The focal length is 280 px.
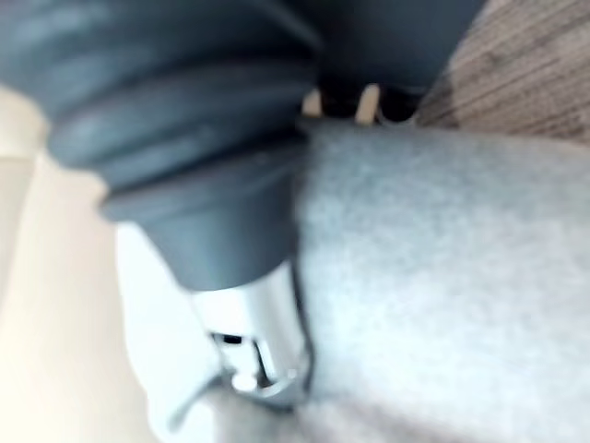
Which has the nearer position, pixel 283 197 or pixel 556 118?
pixel 283 197

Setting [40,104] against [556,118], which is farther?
[556,118]

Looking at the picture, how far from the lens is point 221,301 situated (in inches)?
2.64

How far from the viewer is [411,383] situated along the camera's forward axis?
0.068 metres

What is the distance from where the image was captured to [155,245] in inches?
2.82

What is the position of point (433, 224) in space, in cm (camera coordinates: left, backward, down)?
(-3.4, -6.4, -0.1)

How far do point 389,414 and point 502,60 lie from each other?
437mm

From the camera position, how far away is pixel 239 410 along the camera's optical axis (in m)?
0.074

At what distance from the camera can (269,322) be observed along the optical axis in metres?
0.071

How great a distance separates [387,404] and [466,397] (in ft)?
0.061

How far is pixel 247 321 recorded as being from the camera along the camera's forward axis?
69 millimetres

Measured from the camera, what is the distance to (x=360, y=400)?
73mm

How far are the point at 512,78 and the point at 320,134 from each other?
374 mm

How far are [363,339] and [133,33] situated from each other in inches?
3.32

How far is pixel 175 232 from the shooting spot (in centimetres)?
6.7

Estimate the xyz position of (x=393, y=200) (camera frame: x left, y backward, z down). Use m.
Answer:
(-0.027, -0.069, -0.008)

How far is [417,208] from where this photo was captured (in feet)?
0.216

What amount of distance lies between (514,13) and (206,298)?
487mm

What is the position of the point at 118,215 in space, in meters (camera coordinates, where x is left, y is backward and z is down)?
(0.042, -0.069, -0.004)
